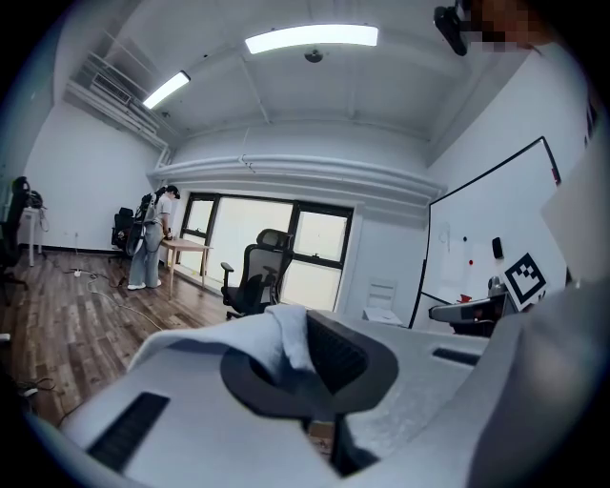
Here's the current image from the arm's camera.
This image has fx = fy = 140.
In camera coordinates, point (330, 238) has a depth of 225 centimeters.
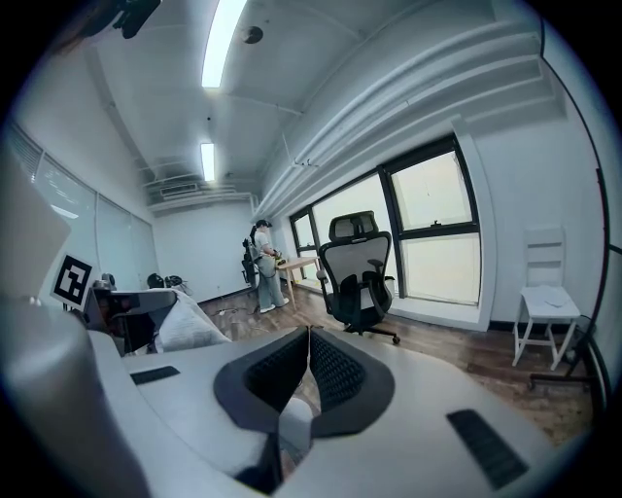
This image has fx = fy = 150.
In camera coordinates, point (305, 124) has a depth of 194 centimeters.
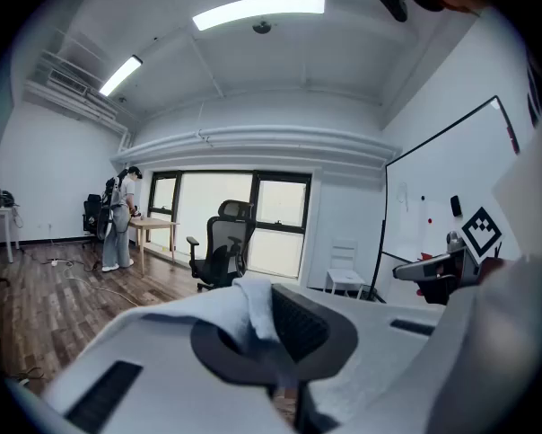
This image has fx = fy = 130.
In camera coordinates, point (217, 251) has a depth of 115 centimeters.
